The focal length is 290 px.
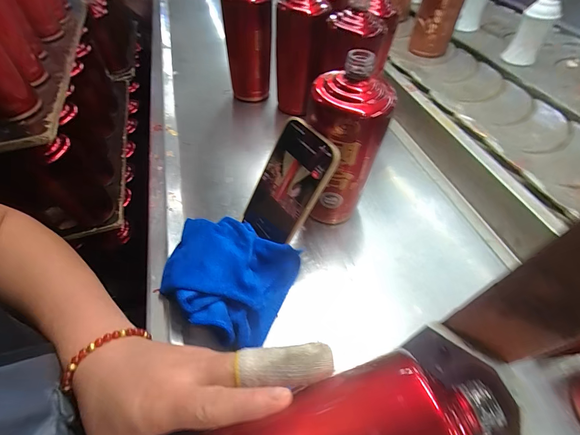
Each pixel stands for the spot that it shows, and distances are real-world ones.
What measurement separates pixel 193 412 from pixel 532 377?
0.321 meters

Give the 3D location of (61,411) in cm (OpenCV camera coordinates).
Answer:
(-15.0, 12.7, 19.1)

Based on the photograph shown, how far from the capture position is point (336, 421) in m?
0.163

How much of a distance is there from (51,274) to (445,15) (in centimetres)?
72.6

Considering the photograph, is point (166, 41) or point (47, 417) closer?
point (47, 417)

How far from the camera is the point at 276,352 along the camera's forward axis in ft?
0.627

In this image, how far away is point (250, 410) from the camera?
15.6 centimetres

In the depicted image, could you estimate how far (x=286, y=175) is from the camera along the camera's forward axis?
12.20 inches

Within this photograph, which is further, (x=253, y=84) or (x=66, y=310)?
(x=253, y=84)

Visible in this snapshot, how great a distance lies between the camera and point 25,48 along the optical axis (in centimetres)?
43.8

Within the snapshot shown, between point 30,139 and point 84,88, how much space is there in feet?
0.896

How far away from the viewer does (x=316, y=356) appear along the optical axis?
18.8 cm

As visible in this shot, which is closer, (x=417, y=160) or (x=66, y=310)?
(x=66, y=310)

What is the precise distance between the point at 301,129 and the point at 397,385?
8.94 inches

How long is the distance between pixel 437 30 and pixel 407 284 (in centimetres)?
51.6

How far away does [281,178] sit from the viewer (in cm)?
31.7

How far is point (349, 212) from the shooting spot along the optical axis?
369mm

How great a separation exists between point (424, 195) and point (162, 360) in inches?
15.19

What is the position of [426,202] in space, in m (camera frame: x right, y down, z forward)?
(0.196, -0.021, 0.417)

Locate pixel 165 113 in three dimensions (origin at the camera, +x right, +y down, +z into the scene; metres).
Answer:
(-0.236, -0.198, 0.551)

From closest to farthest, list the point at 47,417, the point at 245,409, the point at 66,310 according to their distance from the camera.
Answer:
the point at 245,409
the point at 47,417
the point at 66,310

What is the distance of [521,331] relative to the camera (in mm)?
156

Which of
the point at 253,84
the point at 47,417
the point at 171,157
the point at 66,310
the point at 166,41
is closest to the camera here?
the point at 47,417
